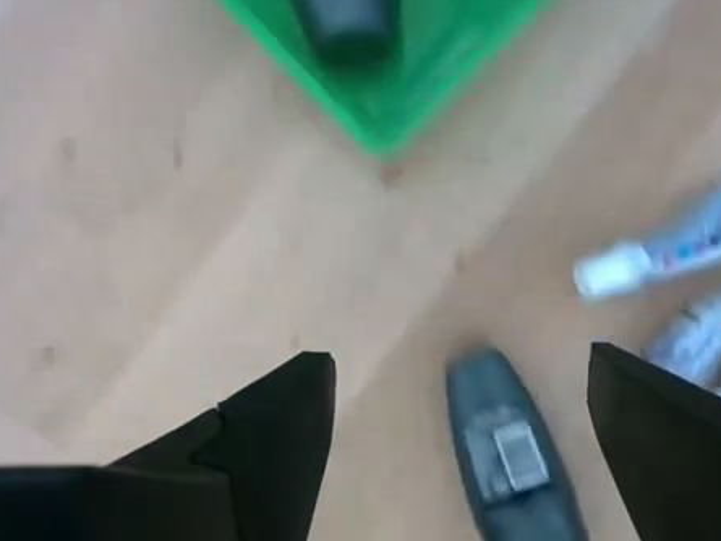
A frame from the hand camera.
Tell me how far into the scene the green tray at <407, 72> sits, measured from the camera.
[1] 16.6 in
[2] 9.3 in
2
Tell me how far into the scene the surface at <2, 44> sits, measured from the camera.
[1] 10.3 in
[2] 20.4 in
1
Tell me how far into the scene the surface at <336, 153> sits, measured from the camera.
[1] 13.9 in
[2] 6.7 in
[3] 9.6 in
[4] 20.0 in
3
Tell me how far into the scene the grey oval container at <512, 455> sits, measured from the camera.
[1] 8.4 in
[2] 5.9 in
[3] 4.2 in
1
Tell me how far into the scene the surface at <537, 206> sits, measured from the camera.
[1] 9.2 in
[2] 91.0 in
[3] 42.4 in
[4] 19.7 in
1
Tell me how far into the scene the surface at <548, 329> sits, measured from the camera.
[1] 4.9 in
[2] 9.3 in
2
